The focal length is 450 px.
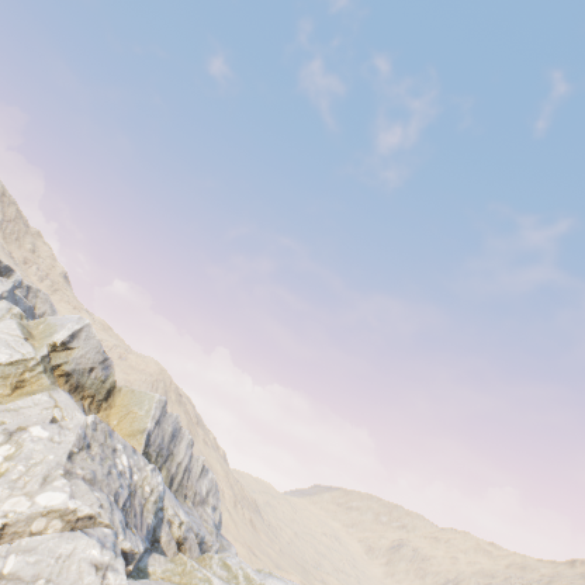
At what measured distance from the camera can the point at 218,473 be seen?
7241 centimetres

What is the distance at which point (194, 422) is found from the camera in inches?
3173

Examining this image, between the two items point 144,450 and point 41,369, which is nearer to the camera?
point 41,369

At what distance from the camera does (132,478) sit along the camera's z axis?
1922 cm

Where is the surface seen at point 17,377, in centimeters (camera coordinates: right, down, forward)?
(-1340, 411, 2195)

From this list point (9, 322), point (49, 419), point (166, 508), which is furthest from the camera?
point (9, 322)

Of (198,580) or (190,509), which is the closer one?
(198,580)

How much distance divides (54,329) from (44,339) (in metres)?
0.89

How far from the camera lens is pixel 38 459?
14.5m

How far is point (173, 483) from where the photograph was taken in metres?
27.9

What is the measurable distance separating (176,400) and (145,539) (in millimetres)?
62560

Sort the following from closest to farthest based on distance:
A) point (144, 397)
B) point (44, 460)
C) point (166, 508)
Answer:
point (44, 460)
point (166, 508)
point (144, 397)

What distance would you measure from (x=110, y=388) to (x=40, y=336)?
4.99m

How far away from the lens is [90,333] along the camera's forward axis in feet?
84.2

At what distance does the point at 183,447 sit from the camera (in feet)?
96.8

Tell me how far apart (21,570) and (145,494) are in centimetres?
911

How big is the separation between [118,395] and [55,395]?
630 cm

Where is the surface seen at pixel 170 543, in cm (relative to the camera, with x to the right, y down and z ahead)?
(-565, 1157, 2138)

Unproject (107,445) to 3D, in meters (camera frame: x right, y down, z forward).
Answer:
(-7.29, 5.97, 17.94)

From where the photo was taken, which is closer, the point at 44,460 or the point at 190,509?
the point at 44,460

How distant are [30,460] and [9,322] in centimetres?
1201

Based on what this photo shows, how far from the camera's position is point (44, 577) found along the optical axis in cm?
1094

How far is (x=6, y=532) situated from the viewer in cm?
1227
